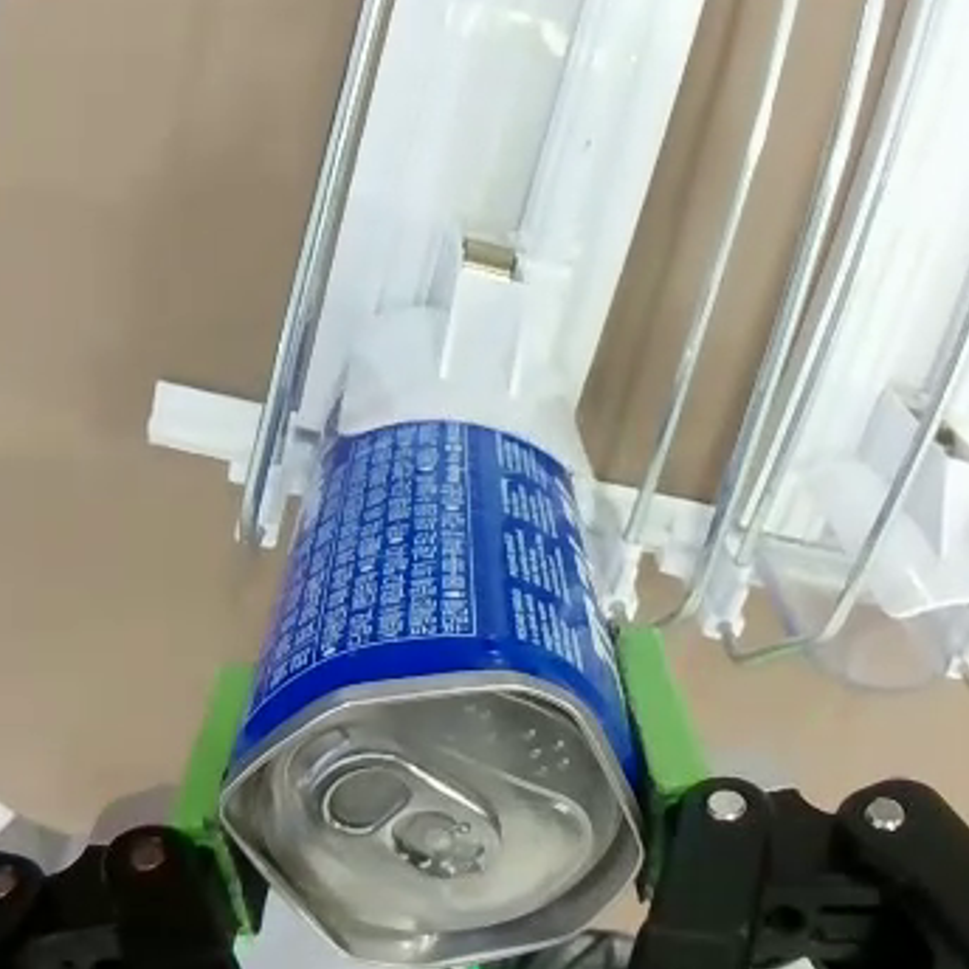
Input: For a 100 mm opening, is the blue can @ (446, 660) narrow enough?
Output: Yep.
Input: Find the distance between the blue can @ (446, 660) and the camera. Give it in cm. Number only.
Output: 11.2
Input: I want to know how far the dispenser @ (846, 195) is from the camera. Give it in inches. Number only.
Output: 8.8
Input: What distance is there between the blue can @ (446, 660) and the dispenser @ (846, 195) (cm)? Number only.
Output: 17.0
